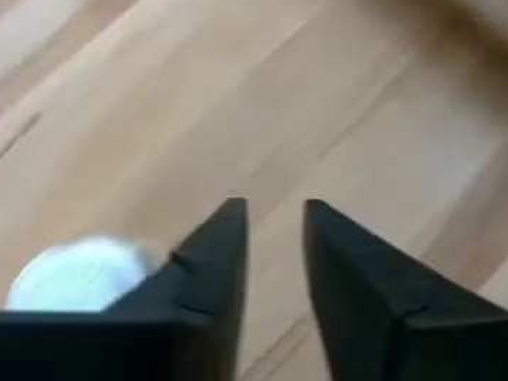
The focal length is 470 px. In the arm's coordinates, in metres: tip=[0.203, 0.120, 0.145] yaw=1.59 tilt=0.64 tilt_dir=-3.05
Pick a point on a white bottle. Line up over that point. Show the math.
White bottle: pixel (77, 272)
Going straight down, the gripper lands at: (275, 256)
Error right in the image ≈ -0.074 m
Error up in the image ≈ -0.011 m
Image right, in the arm's axes = (cos(yaw), sin(yaw)) = (cos(1.59), sin(1.59)) = (-0.019, 1.000)
Image up, in the arm's axes = (-sin(yaw), cos(yaw)) = (-1.000, -0.019)
Move = error right × image right + error up × image up = -0.074 × (-0.019, 1.000) + (-0.011) × (-1.000, -0.019) = (0.012, -0.074) m
New position = tip + move = (0.203, 0.120) + (0.012, -0.074) = (0.215, 0.046) m
Distance to move = √(0.012² + (-0.074)²) = 0.075 m
Lined up to begin with (within 0.02 m)? 0.075 ≥ 0.02, so no
